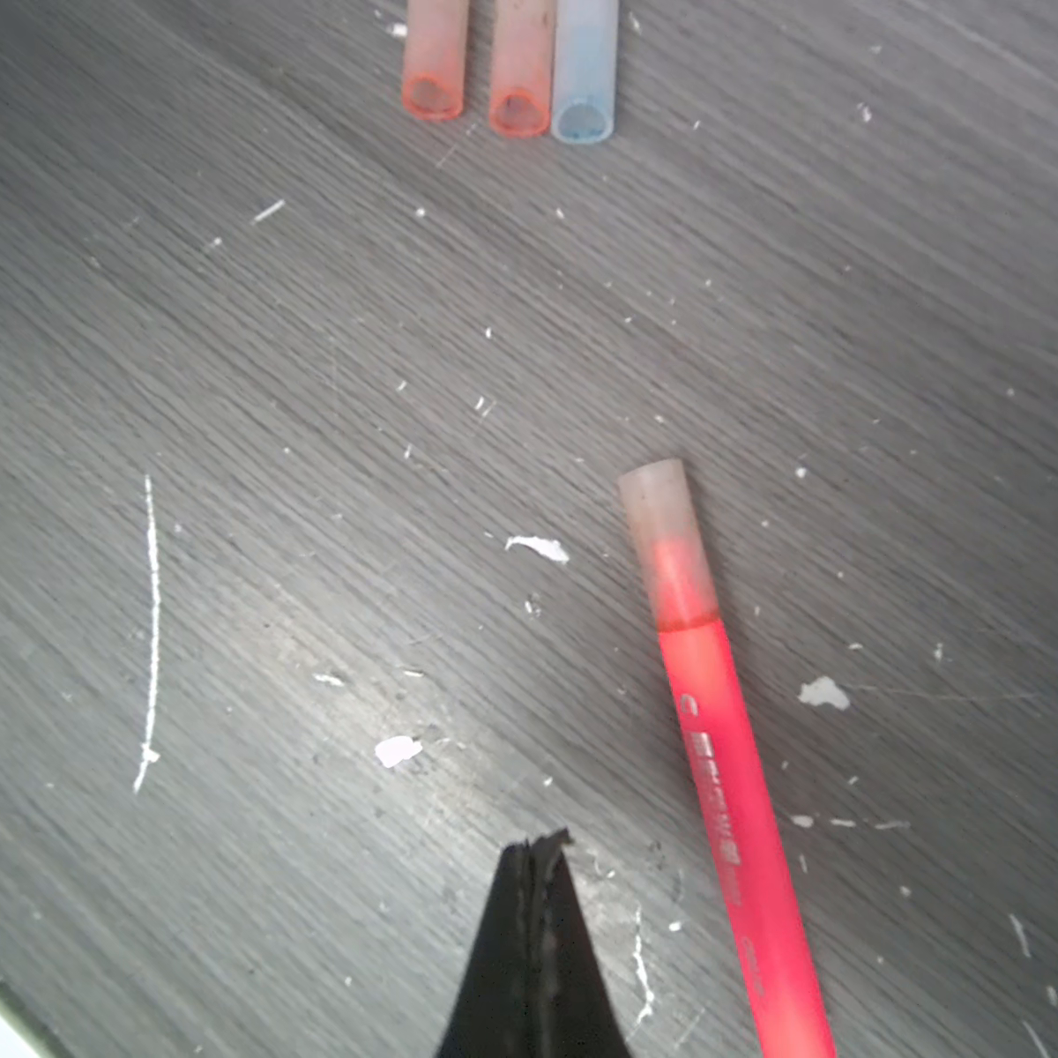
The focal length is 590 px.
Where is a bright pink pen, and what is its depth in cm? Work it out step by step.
Pixel: (749, 857)
Edge pixels: (692, 773), (758, 756)
Size in the image = √((758 − 692)² + (773 − 756)²) = 68 px
Actual size ≈ 1.5 cm
Depth = focal length × actual size ÷ size in the image = 590 × 1.5 ÷ 68 = 13.0 cm
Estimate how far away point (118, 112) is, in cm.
16.9
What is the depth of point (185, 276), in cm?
16.4
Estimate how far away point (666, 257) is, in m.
0.149
